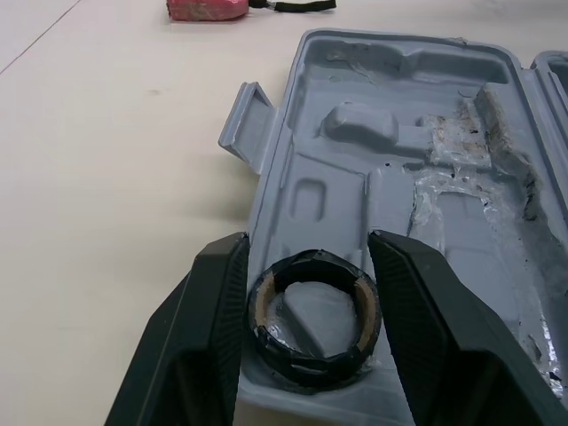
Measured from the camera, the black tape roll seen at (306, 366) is 100 millimeters away.
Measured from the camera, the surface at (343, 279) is 119 millimeters away.
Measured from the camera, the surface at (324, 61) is 200 millimeters away.
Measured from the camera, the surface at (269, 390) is 95 millimeters away.
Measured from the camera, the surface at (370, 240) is 95 millimeters away.
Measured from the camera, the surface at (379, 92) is 186 millimeters away.
